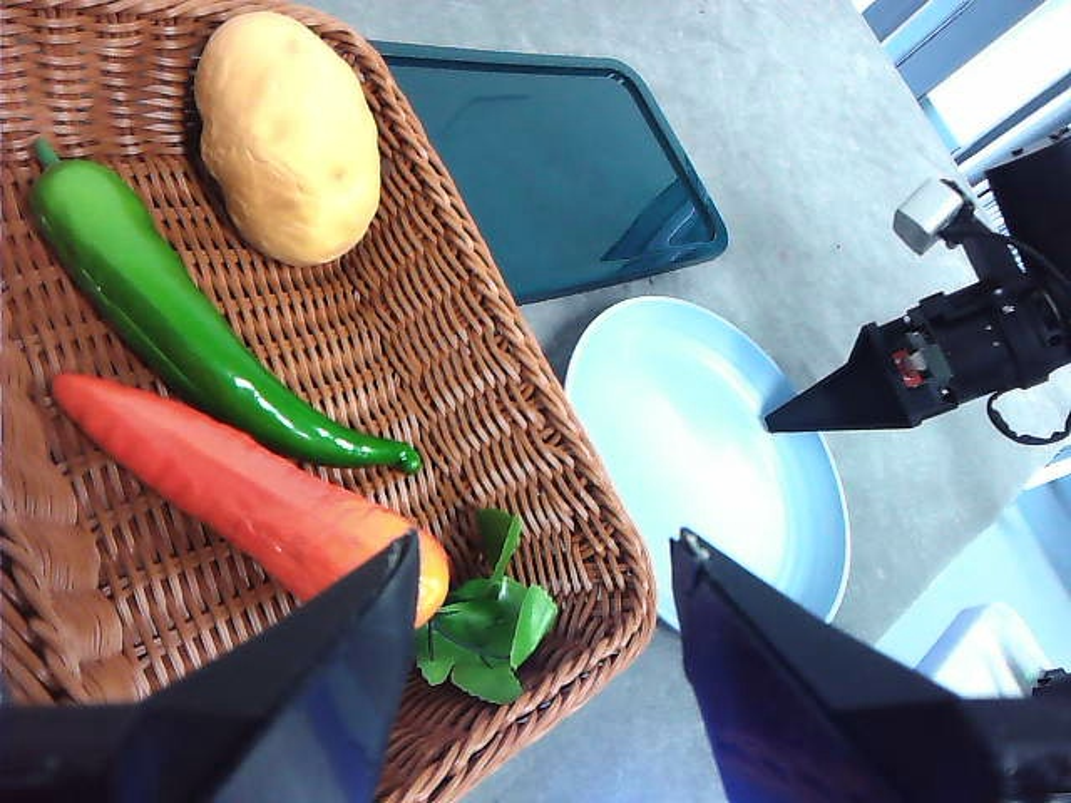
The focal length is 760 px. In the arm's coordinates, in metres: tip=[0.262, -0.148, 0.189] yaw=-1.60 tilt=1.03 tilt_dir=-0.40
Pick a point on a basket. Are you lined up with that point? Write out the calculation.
Basket: pixel (404, 335)
Going straight down, the gripper lands at: (275, 742)
Error right in the picture ≈ 0.019 m
Error up in the picture ≈ 0.163 m
Picture right, in the arm's axes = (cos(yaw), sin(yaw)) = (cos(-1.60), sin(-1.60)) = (-0.029, -1.000)
Picture up, in the arm's axes = (-sin(yaw), cos(yaw)) = (1.000, -0.029)
Move = error right · picture right + error up · picture up = 0.019 · (-0.029, -1.000) + 0.163 · (1.000, -0.029) = (0.162, -0.024) m
Goal = tip + move = (0.262, -0.148) + (0.162, -0.024) = (0.424, -0.172) m
Distance to move = √(0.162² + (-0.024)²) = 0.164 m
Lined up (within 0.02 m)? 0.164 ≥ 0.02, so no
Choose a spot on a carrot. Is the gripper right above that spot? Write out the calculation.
Carrot: pixel (310, 531)
Going straight down, the gripper lands at: (275, 742)
Error right in the picture ≈ -0.011 m, after correcting for the viewing angle (in raw pixels, the point is right of the landing spot)
Error up in the picture ≈ 0.056 m
Picture right, in the arm's axes = (cos(yaw), sin(yaw)) = (cos(-1.60), sin(-1.60)) = (-0.029, -1.000)
Picture up, in the arm's axes = (-sin(yaw), cos(yaw)) = (1.000, -0.029)
Move = error right · picture right + error up · picture up = -0.011 · (-0.029, -1.000) + 0.056 · (1.000, -0.029) = (0.056, 0.009) m
Goal = tip + move = (0.262, -0.148) + (0.056, 0.009) = (0.318, -0.139) m
Distance to move = √(0.056² + 0.009²) = 0.057 m
Lined up (within 0.02 m)? 0.057 ≥ 0.02, so no
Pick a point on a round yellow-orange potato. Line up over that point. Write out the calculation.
Round yellow-orange potato: pixel (288, 134)
Going straight down, the gripper lands at: (275, 742)
Error right in the picture ≈ -0.050 m
Error up in the picture ≈ 0.191 m
Picture right, in the arm's axes = (cos(yaw), sin(yaw)) = (cos(-1.60), sin(-1.60)) = (-0.029, -1.000)
Picture up, in the arm's axes = (-sin(yaw), cos(yaw)) = (1.000, -0.029)
Move = error right · picture right + error up · picture up = -0.050 · (-0.029, -1.000) + 0.191 · (1.000, -0.029) = (0.192, 0.044) m
Goal = tip + move = (0.262, -0.148) + (0.192, 0.044) = (0.454, -0.104) m
Distance to move = √(0.192² + 0.044²) = 0.197 m
Lined up already (within 0.02 m)? 0.197 ≥ 0.02, so no
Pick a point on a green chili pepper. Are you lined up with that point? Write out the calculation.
Green chili pepper: pixel (102, 233)
Going straight down, the gripper lands at: (275, 742)
Error right in the picture ≈ -0.094 m
Error up in the picture ≈ 0.145 m
Picture right, in the arm's axes = (cos(yaw), sin(yaw)) = (cos(-1.60), sin(-1.60)) = (-0.029, -1.000)
Picture up, in the arm's axes = (-sin(yaw), cos(yaw)) = (1.000, -0.029)
Move = error right · picture right + error up · picture up = -0.094 · (-0.029, -1.000) + 0.145 · (1.000, -0.029) = (0.148, 0.090) m
Goal = tip + move = (0.262, -0.148) + (0.148, 0.090) = (0.410, -0.058) m
Distance to move = √(0.148² + 0.090²) = 0.173 m
Lined up (within 0.02 m)? 0.173 ≥ 0.02, so no
